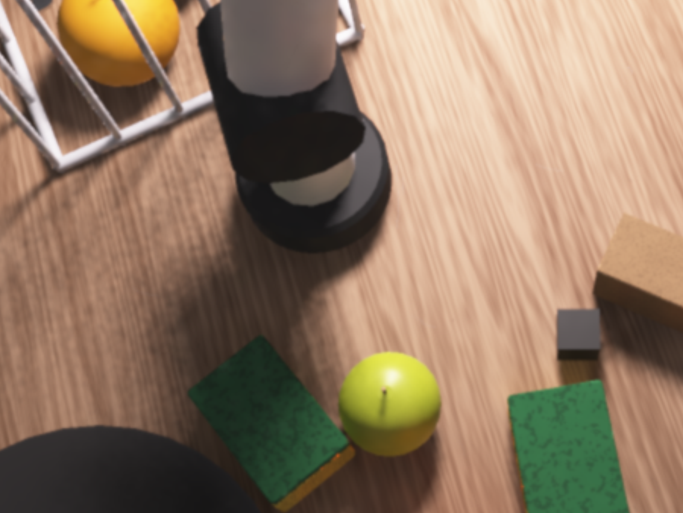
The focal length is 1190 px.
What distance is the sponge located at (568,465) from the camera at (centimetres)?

68.5 cm

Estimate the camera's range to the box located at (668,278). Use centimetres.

70.3 cm

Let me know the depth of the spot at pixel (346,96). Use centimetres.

64.7 cm

